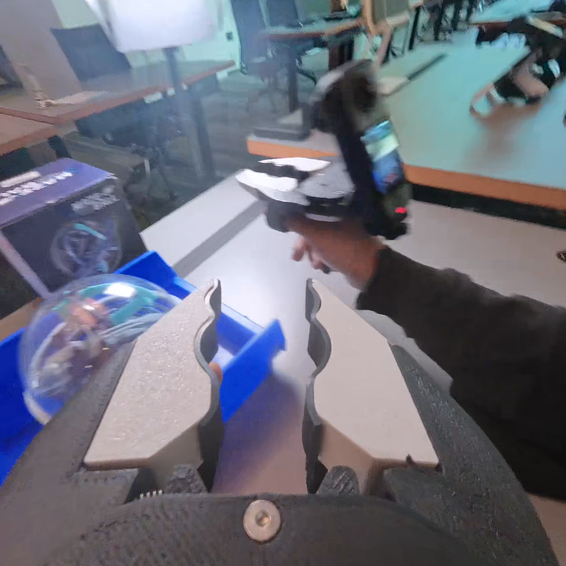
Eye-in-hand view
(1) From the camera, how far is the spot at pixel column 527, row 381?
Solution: About 10.9 inches.
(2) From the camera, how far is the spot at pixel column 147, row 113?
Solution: About 68.4 inches.
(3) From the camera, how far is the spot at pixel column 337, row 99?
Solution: About 8.8 inches.
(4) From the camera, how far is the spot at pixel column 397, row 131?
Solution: About 30.3 inches.
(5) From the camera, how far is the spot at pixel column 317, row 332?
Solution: About 4.0 inches.
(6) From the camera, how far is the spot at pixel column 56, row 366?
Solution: About 9.2 inches.
